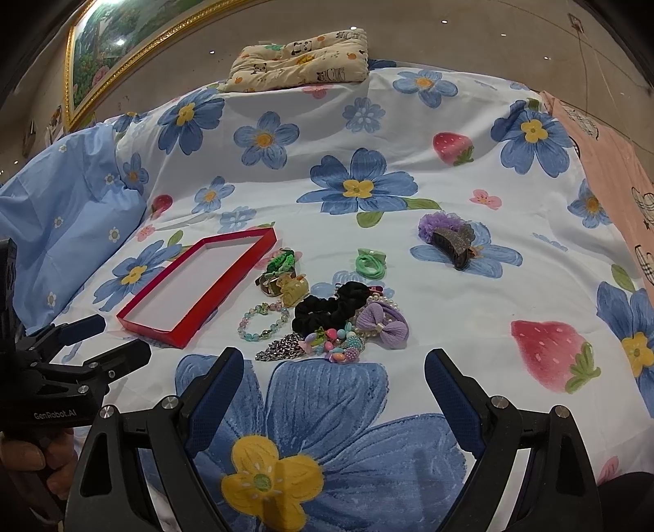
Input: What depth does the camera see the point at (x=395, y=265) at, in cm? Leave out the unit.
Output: 34.4
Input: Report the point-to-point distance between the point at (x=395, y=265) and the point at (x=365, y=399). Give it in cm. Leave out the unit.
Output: 21.1
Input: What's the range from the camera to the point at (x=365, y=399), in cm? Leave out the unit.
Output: 17.7
